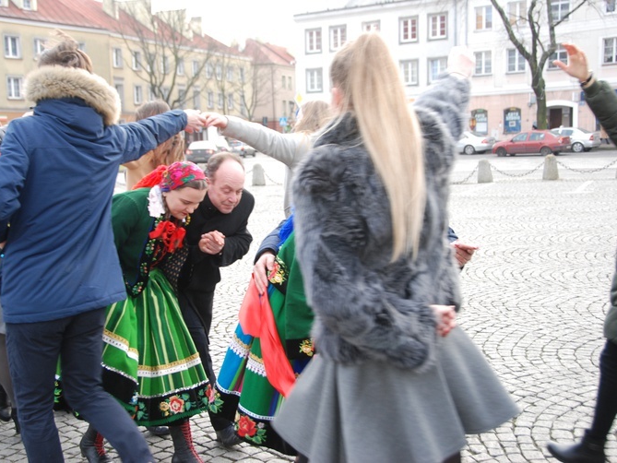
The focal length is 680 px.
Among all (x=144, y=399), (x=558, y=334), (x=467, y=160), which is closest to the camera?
(x=144, y=399)

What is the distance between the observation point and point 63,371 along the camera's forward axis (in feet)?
9.54

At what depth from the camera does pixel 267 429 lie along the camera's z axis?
324 centimetres

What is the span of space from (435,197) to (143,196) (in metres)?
1.72

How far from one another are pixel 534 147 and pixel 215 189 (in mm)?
34035

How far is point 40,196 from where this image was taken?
8.90 feet

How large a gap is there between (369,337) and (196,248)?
6.05 ft

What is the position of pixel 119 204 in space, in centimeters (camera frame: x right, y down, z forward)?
(-95, -14, 342)

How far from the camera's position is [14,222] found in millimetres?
2733

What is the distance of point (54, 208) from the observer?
2.73 metres

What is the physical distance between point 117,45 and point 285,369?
57.5 metres

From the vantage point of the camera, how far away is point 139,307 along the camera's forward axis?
11.4 ft

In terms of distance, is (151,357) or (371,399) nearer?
(371,399)

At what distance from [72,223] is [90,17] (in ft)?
189

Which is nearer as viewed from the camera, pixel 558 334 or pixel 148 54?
pixel 558 334

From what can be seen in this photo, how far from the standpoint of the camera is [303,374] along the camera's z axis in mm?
2340

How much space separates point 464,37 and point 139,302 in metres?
49.8

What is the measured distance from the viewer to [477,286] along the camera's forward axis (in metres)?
7.35

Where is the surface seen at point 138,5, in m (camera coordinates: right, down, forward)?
(-12.85, -17.08, 51.51)

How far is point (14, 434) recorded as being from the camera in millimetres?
4019

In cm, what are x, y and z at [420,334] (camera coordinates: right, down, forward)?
(35, 32, 212)

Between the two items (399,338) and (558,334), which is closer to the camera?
(399,338)

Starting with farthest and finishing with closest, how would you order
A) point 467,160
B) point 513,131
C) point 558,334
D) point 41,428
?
point 513,131
point 467,160
point 558,334
point 41,428
